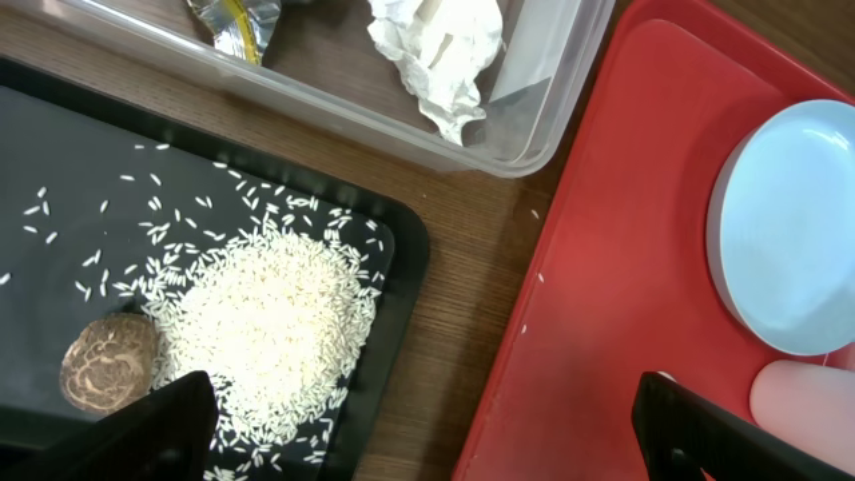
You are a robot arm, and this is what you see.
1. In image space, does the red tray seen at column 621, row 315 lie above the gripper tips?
yes
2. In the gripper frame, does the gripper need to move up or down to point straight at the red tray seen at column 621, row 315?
down
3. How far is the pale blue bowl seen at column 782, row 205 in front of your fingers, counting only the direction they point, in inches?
about 9.2 in
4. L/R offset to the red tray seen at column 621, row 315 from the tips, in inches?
right: 5.2 in
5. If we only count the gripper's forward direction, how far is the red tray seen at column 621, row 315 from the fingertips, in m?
about 0.173 m
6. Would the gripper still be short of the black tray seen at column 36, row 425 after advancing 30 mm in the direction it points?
yes
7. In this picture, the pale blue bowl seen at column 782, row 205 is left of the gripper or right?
right
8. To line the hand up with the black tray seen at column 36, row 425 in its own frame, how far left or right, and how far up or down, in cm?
left: 19.3 cm / down: 10.3 cm
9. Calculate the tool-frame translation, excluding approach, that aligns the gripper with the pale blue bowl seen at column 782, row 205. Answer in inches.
right: 10.5 in / down: 1.8 in
